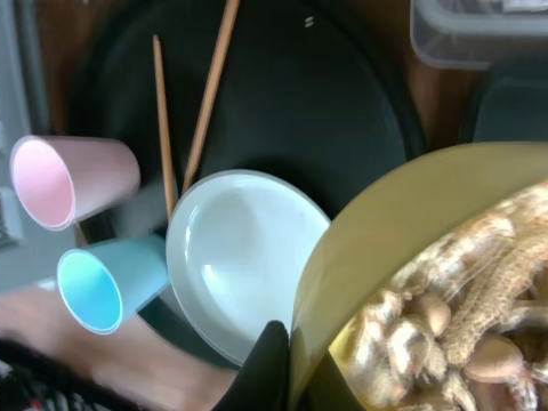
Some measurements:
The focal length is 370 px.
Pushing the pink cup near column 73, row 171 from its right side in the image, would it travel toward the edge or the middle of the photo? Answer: the edge
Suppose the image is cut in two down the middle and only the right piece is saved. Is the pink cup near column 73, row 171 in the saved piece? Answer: no
